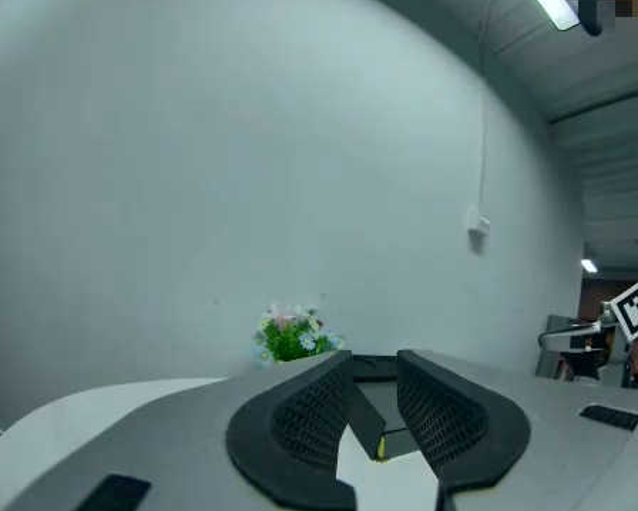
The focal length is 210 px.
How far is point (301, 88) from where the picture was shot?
513 millimetres

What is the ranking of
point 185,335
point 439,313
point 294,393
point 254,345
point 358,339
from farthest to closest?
1. point 439,313
2. point 358,339
3. point 185,335
4. point 254,345
5. point 294,393

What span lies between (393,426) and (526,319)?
115.2cm

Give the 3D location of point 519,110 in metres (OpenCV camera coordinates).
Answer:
(1.189, -0.923, 0.802)

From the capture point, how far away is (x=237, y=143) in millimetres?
485

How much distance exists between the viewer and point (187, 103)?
1.471 ft

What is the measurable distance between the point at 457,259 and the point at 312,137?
623mm

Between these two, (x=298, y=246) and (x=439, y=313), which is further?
(x=439, y=313)

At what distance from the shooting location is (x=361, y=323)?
0.571 m

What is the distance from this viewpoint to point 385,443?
0.256 m

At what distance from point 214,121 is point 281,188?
9.42 inches

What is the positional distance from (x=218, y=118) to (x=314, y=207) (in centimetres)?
32.7

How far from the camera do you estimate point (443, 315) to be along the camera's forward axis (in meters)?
0.647

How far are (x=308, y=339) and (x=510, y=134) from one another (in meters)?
1.354

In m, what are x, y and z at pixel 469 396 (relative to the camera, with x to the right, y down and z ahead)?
(0.048, 0.049, 0.054)

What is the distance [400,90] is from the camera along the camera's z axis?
58.6cm

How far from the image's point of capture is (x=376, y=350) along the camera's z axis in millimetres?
584

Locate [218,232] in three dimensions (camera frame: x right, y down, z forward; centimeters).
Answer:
(-22.8, -5.0, 48.3)

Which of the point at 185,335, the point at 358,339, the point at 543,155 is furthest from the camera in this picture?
the point at 543,155

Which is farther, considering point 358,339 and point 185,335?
point 358,339

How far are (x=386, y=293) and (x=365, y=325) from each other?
10.8 cm

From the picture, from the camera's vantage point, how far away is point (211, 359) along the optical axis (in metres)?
0.479

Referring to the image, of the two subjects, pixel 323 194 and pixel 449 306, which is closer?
pixel 323 194
